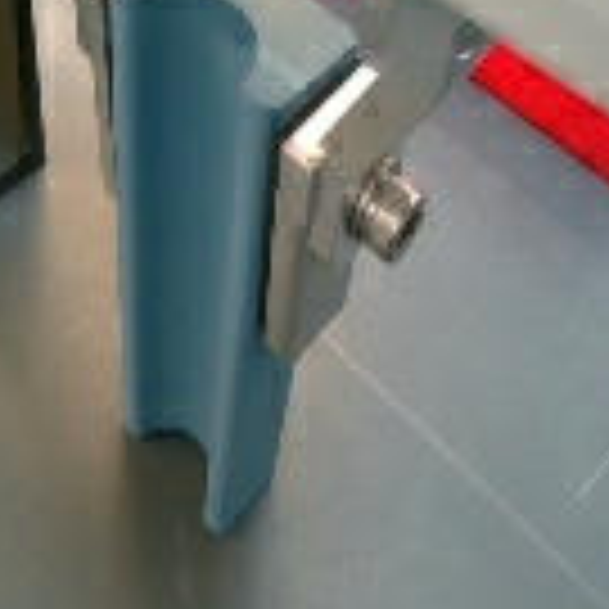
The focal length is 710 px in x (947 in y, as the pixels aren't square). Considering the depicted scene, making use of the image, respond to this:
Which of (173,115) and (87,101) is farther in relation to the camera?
(87,101)

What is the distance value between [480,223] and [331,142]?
159 millimetres

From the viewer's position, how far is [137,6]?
0.121 metres

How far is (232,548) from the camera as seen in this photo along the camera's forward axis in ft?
0.584

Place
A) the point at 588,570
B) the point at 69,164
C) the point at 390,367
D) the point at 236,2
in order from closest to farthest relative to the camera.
the point at 236,2
the point at 588,570
the point at 390,367
the point at 69,164

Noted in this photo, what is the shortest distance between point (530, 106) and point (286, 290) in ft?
0.640

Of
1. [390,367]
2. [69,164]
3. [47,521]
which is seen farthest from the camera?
[69,164]

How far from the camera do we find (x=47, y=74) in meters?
0.262

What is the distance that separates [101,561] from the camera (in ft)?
0.554

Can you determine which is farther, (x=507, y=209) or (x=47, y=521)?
(x=507, y=209)

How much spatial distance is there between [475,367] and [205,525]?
0.094m

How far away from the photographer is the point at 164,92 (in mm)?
131

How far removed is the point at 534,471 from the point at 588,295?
63 millimetres

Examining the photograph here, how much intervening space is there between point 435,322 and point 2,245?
0.456 feet

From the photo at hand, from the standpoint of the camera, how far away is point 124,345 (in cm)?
16.8

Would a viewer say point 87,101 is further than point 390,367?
Yes

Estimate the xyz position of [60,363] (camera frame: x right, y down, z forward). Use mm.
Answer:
(-71, 13, 197)

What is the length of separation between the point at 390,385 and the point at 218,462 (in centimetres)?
7.1

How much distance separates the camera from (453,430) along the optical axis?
0.212 metres

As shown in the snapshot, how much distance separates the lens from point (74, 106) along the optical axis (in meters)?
0.255

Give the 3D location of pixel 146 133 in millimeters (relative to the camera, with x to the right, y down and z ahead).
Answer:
(-30, -25, 134)

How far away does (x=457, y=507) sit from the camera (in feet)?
0.651

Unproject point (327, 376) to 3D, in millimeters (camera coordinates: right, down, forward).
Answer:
(6, 16, 213)
